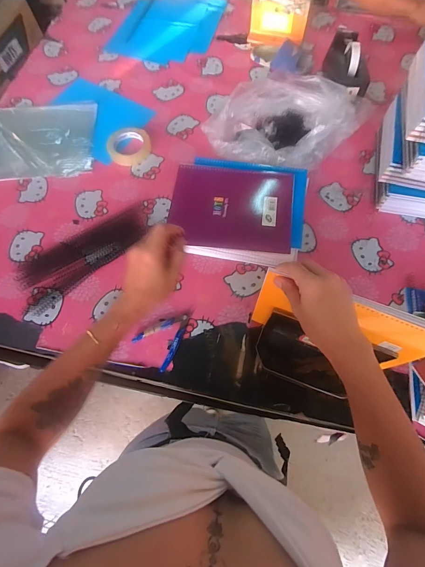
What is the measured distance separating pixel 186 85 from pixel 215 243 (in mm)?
570

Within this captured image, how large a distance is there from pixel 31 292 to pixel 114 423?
948mm

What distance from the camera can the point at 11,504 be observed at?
25.4 centimetres

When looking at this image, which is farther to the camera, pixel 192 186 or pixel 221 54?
pixel 221 54

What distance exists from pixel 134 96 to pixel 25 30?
186.1 cm

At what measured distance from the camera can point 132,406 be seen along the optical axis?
4.559ft

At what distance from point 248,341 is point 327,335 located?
25.5 centimetres

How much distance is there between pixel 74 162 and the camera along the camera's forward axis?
78.7 centimetres

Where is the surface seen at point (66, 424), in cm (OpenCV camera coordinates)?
(-19.4, 18.7, 41.2)

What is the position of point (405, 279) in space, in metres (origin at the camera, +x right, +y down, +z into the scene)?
(0.396, -0.008, 0.637)

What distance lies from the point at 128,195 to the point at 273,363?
508 mm

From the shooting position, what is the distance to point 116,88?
0.896 m

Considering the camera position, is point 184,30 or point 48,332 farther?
point 184,30

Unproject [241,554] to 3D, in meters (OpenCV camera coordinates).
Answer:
(0.023, 0.215, 0.245)

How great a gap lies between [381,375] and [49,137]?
912 mm

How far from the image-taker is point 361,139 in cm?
78.9

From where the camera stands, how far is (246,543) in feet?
0.844

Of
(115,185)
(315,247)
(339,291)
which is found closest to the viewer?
(339,291)

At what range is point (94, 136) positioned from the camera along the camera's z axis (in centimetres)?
81.8

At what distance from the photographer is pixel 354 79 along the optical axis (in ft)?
2.542

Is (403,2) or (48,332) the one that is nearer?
(48,332)

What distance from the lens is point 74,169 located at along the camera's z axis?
77.8cm

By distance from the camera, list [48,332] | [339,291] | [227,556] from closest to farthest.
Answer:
[227,556], [339,291], [48,332]
